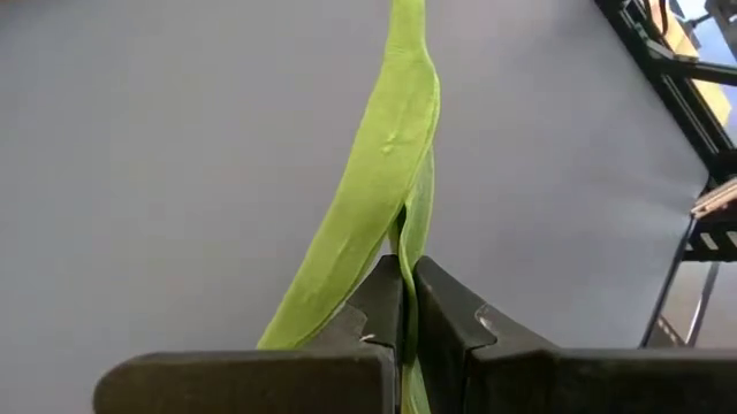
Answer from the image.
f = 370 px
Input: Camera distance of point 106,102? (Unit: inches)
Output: 11.2 inches
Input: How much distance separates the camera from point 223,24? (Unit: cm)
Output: 33.2 centimetres
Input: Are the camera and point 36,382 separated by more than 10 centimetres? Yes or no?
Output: yes
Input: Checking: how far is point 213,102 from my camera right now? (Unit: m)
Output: 0.319 metres
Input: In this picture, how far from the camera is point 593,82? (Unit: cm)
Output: 55.5 centimetres
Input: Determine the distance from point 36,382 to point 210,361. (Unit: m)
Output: 0.311 metres
